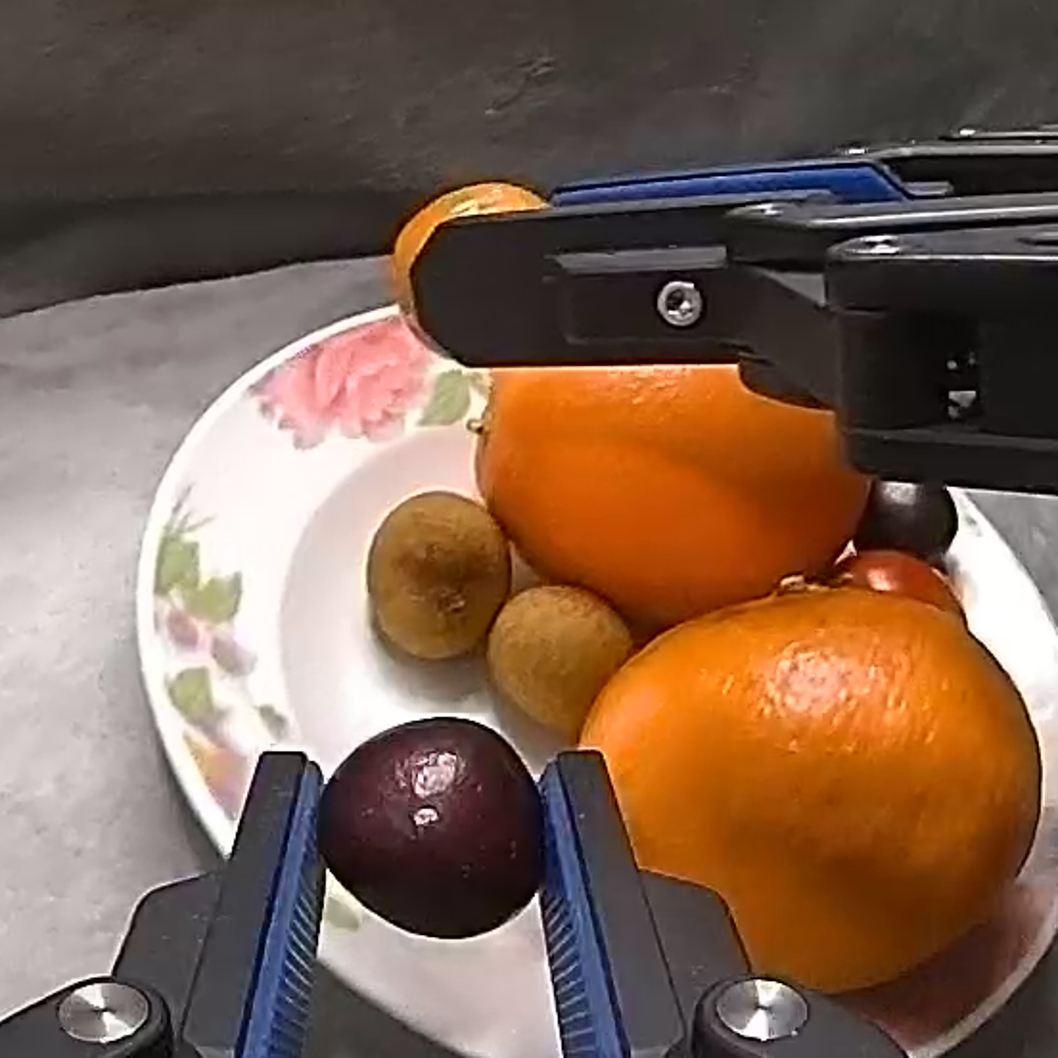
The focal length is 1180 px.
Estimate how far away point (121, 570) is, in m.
0.224
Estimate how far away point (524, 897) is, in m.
0.115
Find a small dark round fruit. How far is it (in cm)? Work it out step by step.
Location: (428, 832)
Endpoints: (431, 719), (431, 936)
Apparent span = 936 - 719 = 217 px
Actual span ≈ 2.2 cm
Depth = focal length × actual span / apparent span = 1180 × 2.2 / 217 = 12.0 cm
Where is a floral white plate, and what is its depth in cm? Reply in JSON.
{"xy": [257, 650], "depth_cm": 19.4}
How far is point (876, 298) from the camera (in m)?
0.086
